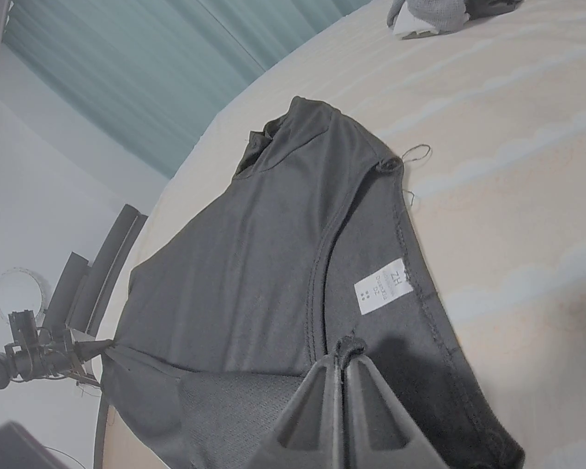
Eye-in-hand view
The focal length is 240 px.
The point at column 466, row 111 has a depth from the camera of 138 mm.
From the viewpoint of this photo, the point at column 201, row 301 is 251 mm away.
The range from the camera to the point at column 206, row 386 is 153 mm.
Straight-line distance, the point at column 388, row 236 to the point at column 201, row 301: 208 mm.
The front-to-back separation from the point at column 546, row 281 back to the point at column 331, row 152 is 151 mm.
The image puts the point at column 258, row 210 at a depth of 264 mm.
The distance between the lens and the point at column 388, row 236 is 133 mm.
